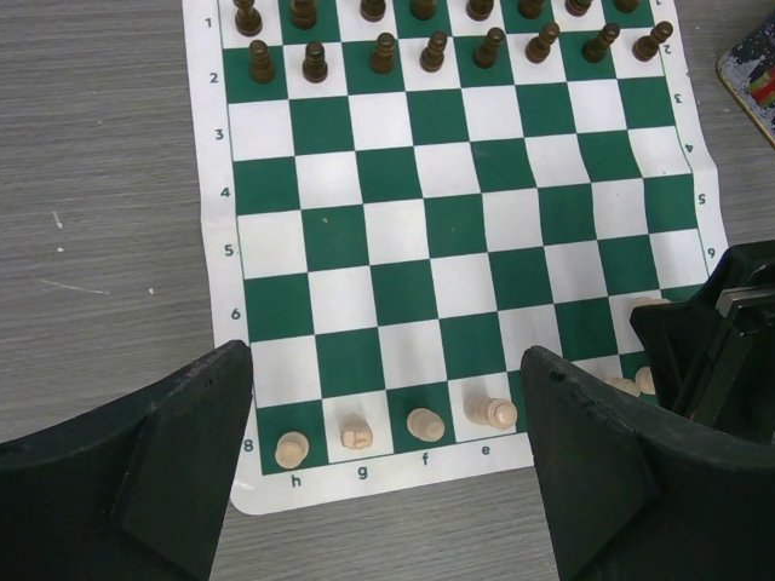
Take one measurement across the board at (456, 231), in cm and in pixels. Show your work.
Physical span ~ 33.1 cm
Endpoints: (206, 258), (717, 203)
Span in the image = sqrt((717 - 206)**2 + (258 - 203)**2) = 514 px
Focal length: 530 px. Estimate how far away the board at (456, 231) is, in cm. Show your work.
Depth = focal length * physical span / span in the image = 530 * 33.1 / 514 = 34.1 cm
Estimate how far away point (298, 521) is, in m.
0.289
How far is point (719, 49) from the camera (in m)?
0.371
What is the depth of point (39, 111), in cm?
30.3
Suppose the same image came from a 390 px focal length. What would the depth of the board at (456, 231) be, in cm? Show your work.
Depth = focal length * physical span / span in the image = 390 * 33.1 / 514 = 25.1 cm
